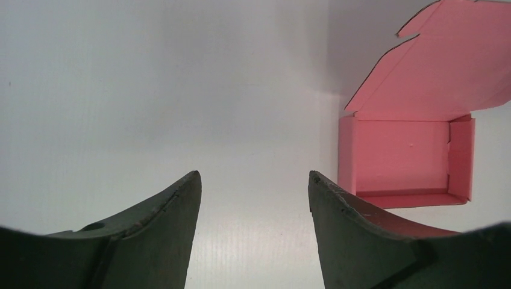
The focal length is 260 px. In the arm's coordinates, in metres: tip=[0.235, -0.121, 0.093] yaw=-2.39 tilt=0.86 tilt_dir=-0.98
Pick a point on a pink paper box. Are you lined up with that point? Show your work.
Pink paper box: at (438, 78)
Going straight down, the gripper lands at: (238, 162)
Error right in the picture ~ 0.144 m
Error up in the picture ~ 0.065 m
Picture right, in the arm's axes = (cos(yaw), sin(yaw)) = (cos(-2.39), sin(-2.39)) = (-0.731, -0.683)
Picture up, in the arm's axes = (-sin(yaw), cos(yaw)) = (0.683, -0.731)
Move = error right * picture right + error up * picture up = 0.144 * (-0.731, -0.683) + 0.065 * (0.683, -0.731) = (-0.061, -0.146) m
Goal = tip + move = (0.235, -0.121) + (-0.061, -0.146) = (0.174, -0.267) m
Length of the move = sqrt((-0.061)**2 + (-0.146)**2) = 0.158 m
Lined up (within 0.02 m)? 0.158 >= 0.02, so no
